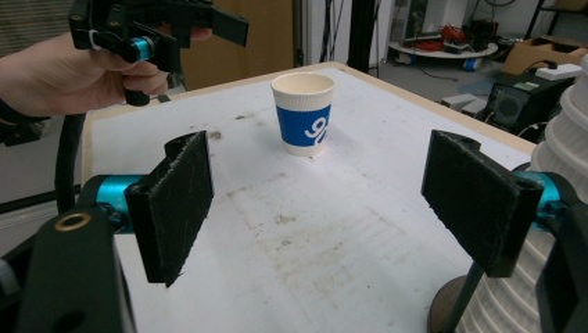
the cup at <312, 85> camera distance ... 40.4 cm
the cup at <312, 85> grip opening ... 6.4 cm
the cup at <312, 85> longest dimension ... 11.1 cm
